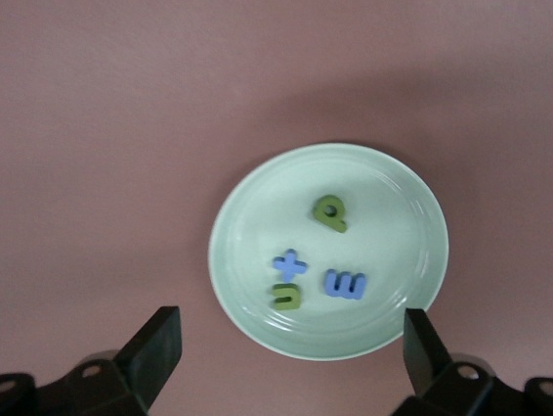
Is the gap between the fingertips and the plate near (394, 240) smaller than 40 cm? Format: JSON
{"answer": true}
